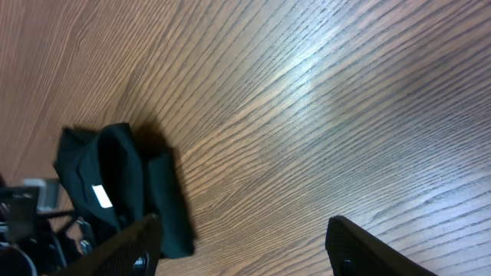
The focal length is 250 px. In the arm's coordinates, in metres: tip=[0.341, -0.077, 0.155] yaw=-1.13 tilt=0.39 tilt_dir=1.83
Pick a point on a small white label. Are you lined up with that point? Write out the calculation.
Small white label: at (104, 202)
Spot straight below the gripper: (309, 117)
Gap right in the image: about -0.228 m
Gap up in the image: about -0.117 m
Image right, in the arm's axes = (cos(yaw), sin(yaw)) = (cos(-1.13), sin(-1.13)) = (0.427, -0.904)
Image up, in the arm's axes = (-sin(yaw), cos(yaw)) = (0.904, 0.427)
Move = gap right * image right + gap up * image up = -0.228 * (0.427, -0.904) + (-0.117) * (0.904, 0.427) = (-0.203, 0.156) m
Goal = tip + move = (0.341, -0.077) + (-0.203, 0.156) = (0.138, 0.079) m
Length of the move = sqrt((-0.203)^2 + 0.156^2) = 0.256 m
Lined up (within 0.02 m)? 0.256 >= 0.02, so no
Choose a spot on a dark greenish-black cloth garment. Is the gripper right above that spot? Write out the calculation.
Dark greenish-black cloth garment: at (101, 159)
Spot straight below the gripper: (309, 117)
Gap right in the image: about -0.236 m
Gap up in the image: about -0.066 m
Image right, in the arm's axes = (cos(yaw), sin(yaw)) = (cos(-1.13), sin(-1.13)) = (0.427, -0.904)
Image up, in the arm's axes = (-sin(yaw), cos(yaw)) = (0.904, 0.427)
Move = gap right * image right + gap up * image up = -0.236 * (0.427, -0.904) + (-0.066) * (0.904, 0.427) = (-0.160, 0.185) m
Goal = tip + move = (0.341, -0.077) + (-0.160, 0.185) = (0.181, 0.108) m
Length of the move = sqrt((-0.160)^2 + 0.185^2) = 0.245 m
Lined up (within 0.02 m)? 0.245 >= 0.02, so no
